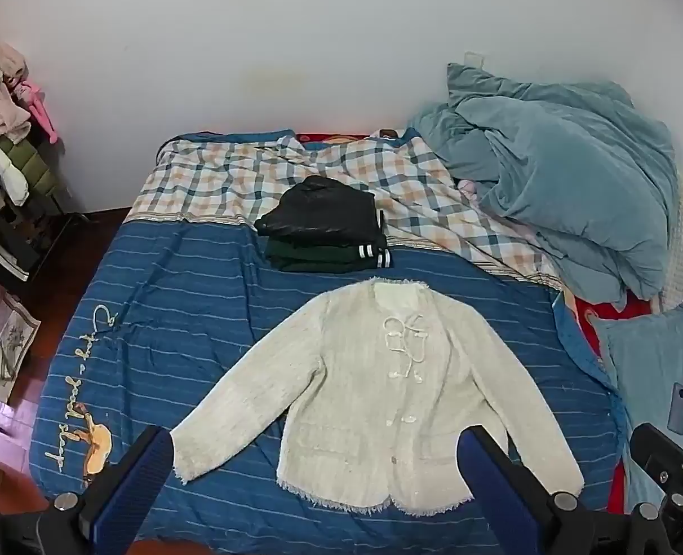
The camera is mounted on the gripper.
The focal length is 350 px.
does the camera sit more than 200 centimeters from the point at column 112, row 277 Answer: no
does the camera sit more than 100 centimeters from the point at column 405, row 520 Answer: no
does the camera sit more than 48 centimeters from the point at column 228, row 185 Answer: yes
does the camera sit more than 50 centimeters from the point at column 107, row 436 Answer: yes
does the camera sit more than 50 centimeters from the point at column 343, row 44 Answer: yes
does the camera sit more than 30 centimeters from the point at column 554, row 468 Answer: yes
